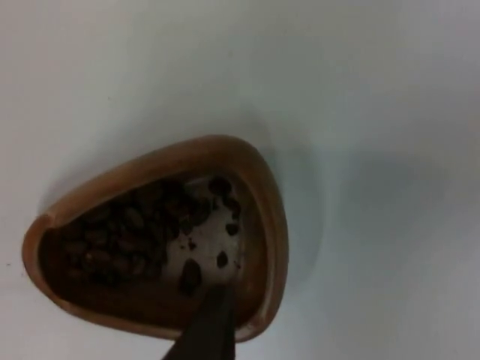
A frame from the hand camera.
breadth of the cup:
4 in.
